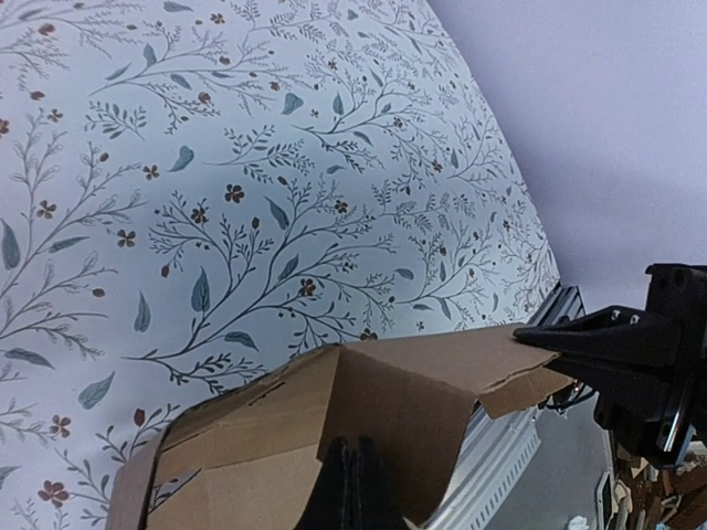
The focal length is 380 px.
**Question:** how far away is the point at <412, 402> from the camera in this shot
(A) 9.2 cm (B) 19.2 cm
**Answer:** (A) 9.2 cm

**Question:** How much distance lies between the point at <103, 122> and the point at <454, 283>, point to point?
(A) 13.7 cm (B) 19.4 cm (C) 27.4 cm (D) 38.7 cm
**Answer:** (D) 38.7 cm

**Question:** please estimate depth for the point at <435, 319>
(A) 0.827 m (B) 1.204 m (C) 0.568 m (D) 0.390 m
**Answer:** (D) 0.390 m

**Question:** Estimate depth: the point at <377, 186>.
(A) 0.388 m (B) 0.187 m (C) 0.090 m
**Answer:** (A) 0.388 m

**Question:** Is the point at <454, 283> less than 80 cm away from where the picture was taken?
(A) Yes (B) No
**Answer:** (A) Yes

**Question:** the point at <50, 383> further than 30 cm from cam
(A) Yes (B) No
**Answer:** (B) No

